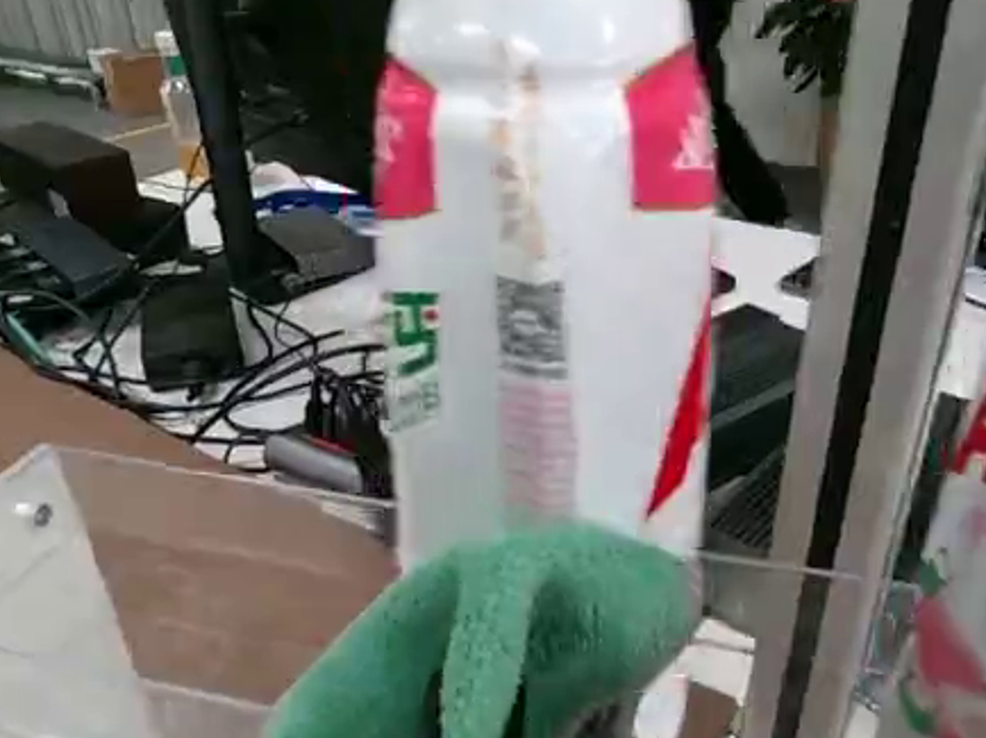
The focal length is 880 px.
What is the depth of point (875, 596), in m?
0.219
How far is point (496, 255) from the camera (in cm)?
12.9
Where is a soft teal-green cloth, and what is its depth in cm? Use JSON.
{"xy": [578, 611], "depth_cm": 14.8}
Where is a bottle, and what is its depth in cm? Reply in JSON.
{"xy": [546, 153], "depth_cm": 12.2}
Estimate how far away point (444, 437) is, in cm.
14.8
